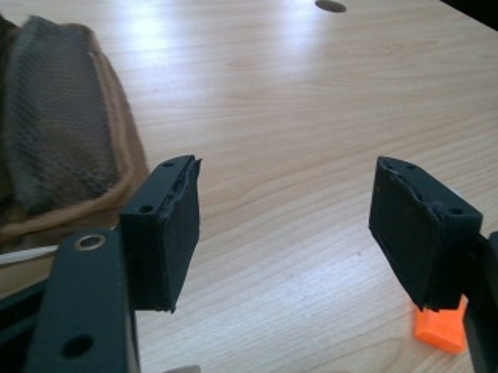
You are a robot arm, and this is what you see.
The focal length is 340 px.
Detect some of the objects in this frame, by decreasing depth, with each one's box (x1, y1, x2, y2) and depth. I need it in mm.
1. orange block: [414, 295, 467, 354], 178 mm
2. black plastic part: [369, 157, 482, 309], 91 mm
3. black plastic part: [120, 155, 201, 311], 85 mm
4. black plastic part: [25, 228, 139, 373], 61 mm

